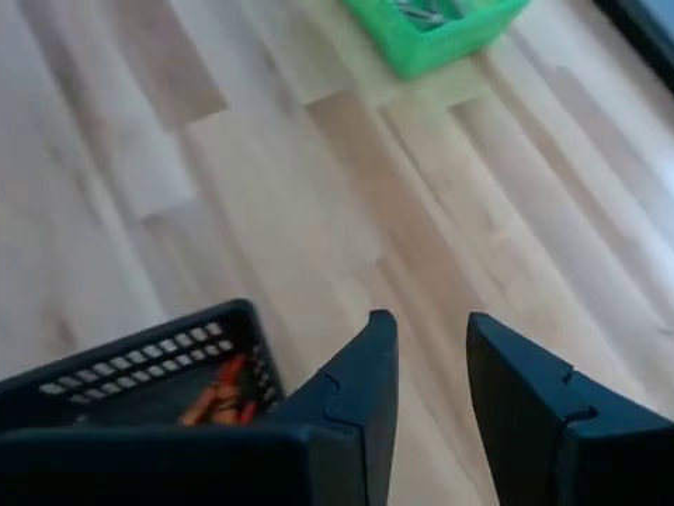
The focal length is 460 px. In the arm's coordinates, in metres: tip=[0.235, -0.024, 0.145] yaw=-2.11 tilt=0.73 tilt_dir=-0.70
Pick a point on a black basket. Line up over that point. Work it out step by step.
Black basket: at (129, 384)
Spot straight below the gripper: (374, 383)
Error right in the image: about -0.122 m
Error up in the image: about -0.004 m
Image right, in the arm's axes = (cos(yaw), sin(yaw)) = (cos(-2.11), sin(-2.11)) = (-0.513, -0.858)
Image up, in the arm's axes = (-sin(yaw), cos(yaw)) = (0.858, -0.513)
Move = error right * image right + error up * image up = -0.122 * (-0.513, -0.858) + (-0.004) * (0.858, -0.513) = (0.059, 0.107) m
Goal = tip + move = (0.235, -0.024) + (0.059, 0.107) = (0.294, 0.083) m
Distance to move = sqrt(0.059^2 + 0.107^2) = 0.122 m
Lined up before the move (within 0.02 m)? 0.122 >= 0.02, so no
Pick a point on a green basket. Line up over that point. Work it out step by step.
Green basket: at (420, 48)
Spot straight below the gripper: (374, 383)
Error right in the image: about 0.021 m
Error up in the image: about 0.201 m
Image right, in the arm's axes = (cos(yaw), sin(yaw)) = (cos(-2.11), sin(-2.11)) = (-0.513, -0.858)
Image up, in the arm's axes = (-sin(yaw), cos(yaw)) = (0.858, -0.513)
Move = error right * image right + error up * image up = 0.021 * (-0.513, -0.858) + 0.201 * (0.858, -0.513) = (0.162, -0.121) m
Goal = tip + move = (0.235, -0.024) + (0.162, -0.121) = (0.397, -0.145) m
Distance to move = sqrt(0.162^2 + (-0.121)^2) = 0.202 m
Lined up before the move (within 0.02 m)? 0.202 >= 0.02, so no
